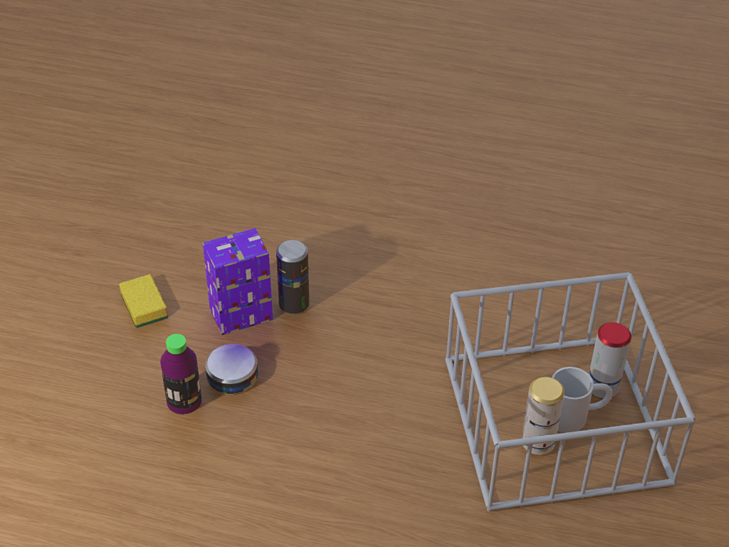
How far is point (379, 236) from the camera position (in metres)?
2.378

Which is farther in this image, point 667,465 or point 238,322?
point 238,322

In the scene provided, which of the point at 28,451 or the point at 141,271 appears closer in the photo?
the point at 28,451

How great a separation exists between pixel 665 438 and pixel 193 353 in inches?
29.26

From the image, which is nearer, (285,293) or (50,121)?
(285,293)

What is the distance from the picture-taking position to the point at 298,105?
2.649 metres

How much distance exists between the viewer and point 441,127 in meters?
2.604

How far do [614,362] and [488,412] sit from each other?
274 mm

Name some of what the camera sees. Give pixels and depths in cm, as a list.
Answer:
- mug (578, 397): 200.4 cm
- can (543, 412): 195.2 cm

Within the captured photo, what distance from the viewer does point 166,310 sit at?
221.5 centimetres

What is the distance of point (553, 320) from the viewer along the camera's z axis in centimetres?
223.4

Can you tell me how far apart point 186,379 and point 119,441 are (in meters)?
0.146

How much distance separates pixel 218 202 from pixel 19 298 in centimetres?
41.3

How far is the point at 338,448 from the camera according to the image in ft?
6.679

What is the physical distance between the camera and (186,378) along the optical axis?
6.634 feet

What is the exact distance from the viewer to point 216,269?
2.090 m

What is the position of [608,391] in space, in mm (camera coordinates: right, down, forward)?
(384, 186, 2043)

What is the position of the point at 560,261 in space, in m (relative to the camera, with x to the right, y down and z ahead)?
(0.354, -0.022, 2.337)
